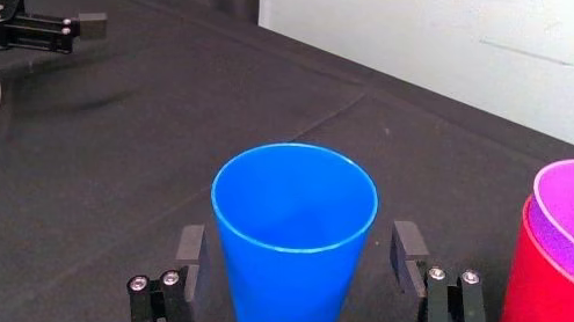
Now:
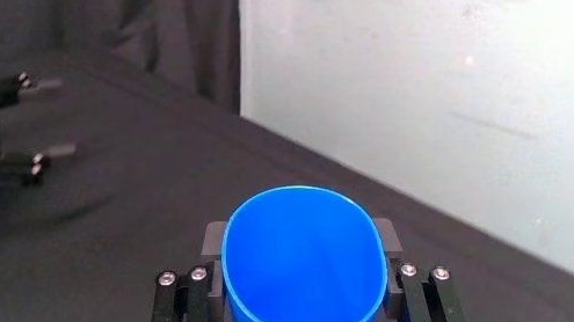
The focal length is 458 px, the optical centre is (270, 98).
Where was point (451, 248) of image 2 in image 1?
[497, 141]
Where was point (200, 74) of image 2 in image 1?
[217, 8]
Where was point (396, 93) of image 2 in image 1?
[422, 22]
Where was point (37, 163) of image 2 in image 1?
[67, 26]
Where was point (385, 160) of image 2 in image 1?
hidden
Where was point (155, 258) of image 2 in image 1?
[187, 141]
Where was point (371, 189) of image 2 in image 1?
[408, 91]
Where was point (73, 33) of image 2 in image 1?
out of view
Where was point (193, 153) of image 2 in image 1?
[219, 57]
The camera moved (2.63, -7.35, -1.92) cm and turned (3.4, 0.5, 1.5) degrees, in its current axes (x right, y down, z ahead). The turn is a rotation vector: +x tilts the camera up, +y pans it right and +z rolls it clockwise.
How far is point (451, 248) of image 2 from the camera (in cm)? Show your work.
Match in image 1: (497, 141)
Lens distortion: small
Without the rotation = (497, 141) rotated by (-3.4, -0.5, -1.5) degrees = (495, 162)
Parallax in y = 162 - 248 = -86 px
Pixels from centre = 162 - 98 = 64 px
Depth = (focal length * move down - pixels from centre * move ahead) / parallax = (458 * (-7.35) - 64 * (-1.92)) / (-86) = (-3366.3 - (-122.88)) / (-86) = -3243.42 / (-86) = 37.7 cm
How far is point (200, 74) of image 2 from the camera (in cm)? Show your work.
Match in image 1: (217, 8)
Lens distortion: small
Without the rotation = (217, 8) rotated by (-3.4, -0.5, -1.5) degrees = (212, 37)
Parallax in y = 37 - 74 = -37 px
Pixels from centre = 37 - 98 = -61 px
Depth = (focal length * move down - pixels from centre * move ahead) / parallax = (458 * (-7.35) - (-61) * (-1.92)) / (-37) = (-3366.3 - 117.12) / (-37) = -3483.42 / (-37) = 94.1 cm
